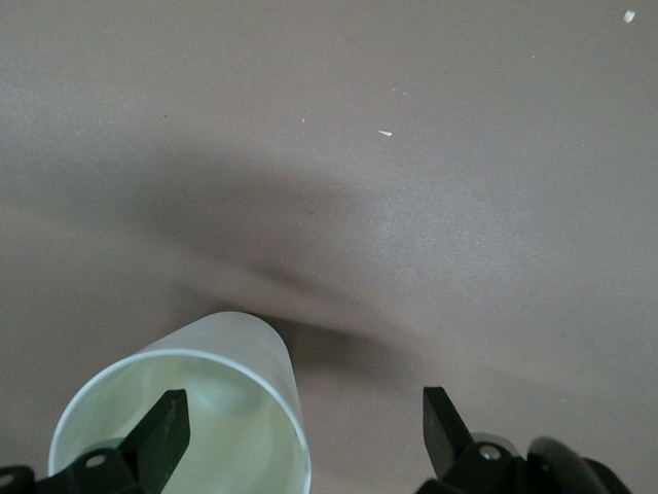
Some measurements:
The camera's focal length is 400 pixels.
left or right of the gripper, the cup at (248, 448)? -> left
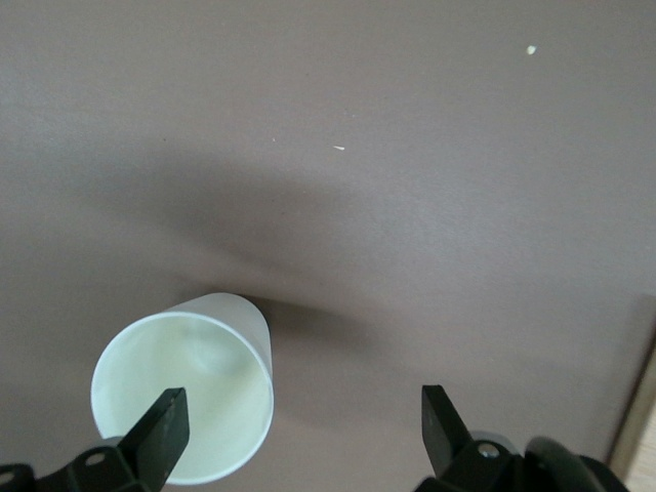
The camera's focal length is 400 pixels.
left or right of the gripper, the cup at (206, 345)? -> left
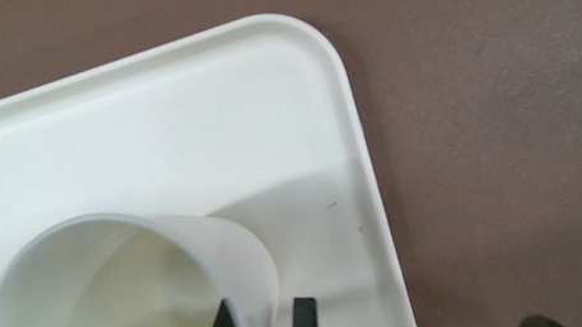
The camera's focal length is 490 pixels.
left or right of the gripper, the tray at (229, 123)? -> left
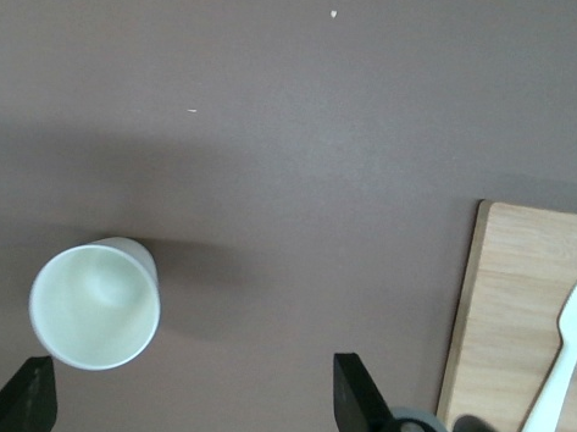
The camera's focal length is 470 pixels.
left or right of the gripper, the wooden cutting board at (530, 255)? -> right
